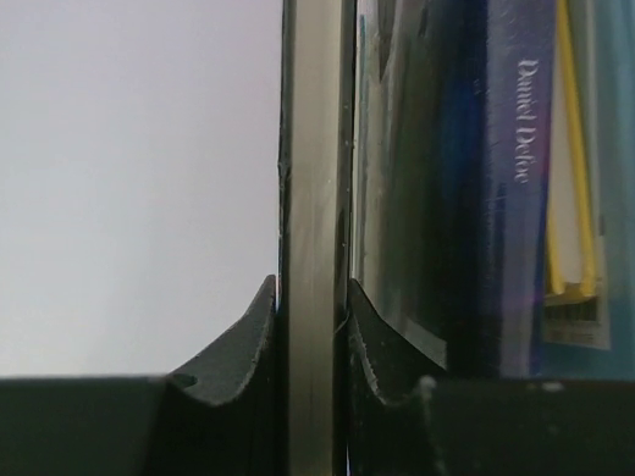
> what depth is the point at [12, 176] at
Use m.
Depth: 0.689 m.
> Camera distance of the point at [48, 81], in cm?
Depth: 65.7 cm.
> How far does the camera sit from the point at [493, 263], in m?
Maybe 0.110 m.
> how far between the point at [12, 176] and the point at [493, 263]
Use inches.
About 30.0 in apart.
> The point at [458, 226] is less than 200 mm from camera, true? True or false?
true
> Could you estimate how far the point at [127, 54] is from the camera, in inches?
The camera is 25.9 in from the point at [127, 54].
